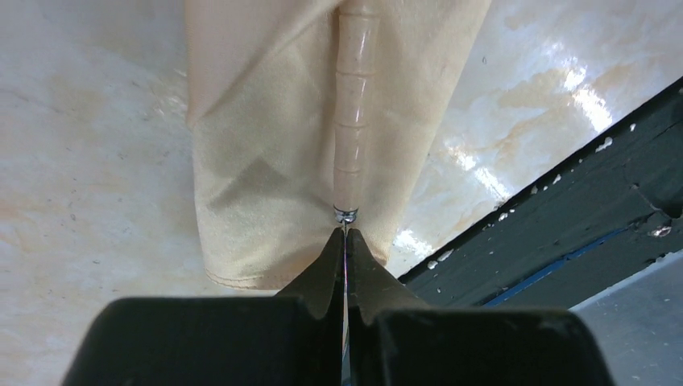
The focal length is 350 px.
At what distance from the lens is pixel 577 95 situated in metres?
0.138

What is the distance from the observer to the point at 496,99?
0.134m

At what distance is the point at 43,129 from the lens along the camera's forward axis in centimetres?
11.9

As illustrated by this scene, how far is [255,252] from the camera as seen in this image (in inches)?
6.33

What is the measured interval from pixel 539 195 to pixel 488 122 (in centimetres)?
5.6

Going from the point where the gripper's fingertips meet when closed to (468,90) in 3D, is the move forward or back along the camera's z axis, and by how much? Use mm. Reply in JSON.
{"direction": "back", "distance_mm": 19}

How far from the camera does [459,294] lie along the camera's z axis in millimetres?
215

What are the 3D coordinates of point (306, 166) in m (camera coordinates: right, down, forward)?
(-0.016, -0.011, 0.139)

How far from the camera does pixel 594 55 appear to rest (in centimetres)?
12.7

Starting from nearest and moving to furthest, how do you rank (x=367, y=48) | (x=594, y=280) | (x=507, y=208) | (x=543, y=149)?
(x=367, y=48), (x=543, y=149), (x=507, y=208), (x=594, y=280)

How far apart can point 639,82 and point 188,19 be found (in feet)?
0.548

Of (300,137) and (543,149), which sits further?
(543,149)

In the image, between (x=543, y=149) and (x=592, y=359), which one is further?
(x=543, y=149)

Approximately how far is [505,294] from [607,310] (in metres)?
0.094

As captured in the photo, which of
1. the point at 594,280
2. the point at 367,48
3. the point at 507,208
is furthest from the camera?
the point at 594,280

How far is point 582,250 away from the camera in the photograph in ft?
0.648

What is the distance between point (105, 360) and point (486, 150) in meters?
0.148

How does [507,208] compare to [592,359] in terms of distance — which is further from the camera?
[507,208]

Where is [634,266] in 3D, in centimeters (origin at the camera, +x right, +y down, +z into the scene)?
(17.8, 4.6, 21.3)

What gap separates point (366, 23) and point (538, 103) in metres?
0.078

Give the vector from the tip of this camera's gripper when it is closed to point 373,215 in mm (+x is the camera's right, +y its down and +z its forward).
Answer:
(12, -9, 11)

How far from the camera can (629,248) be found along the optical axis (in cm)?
20.0

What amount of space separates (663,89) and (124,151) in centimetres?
21.4

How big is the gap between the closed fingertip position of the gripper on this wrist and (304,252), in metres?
0.028

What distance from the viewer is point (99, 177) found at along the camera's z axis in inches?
5.27

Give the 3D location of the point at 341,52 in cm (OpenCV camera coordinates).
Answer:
(-0.2, -4.5, 11.2)

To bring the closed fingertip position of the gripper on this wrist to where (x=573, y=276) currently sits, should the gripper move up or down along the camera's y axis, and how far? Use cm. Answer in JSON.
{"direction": "down", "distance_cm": 3.2}
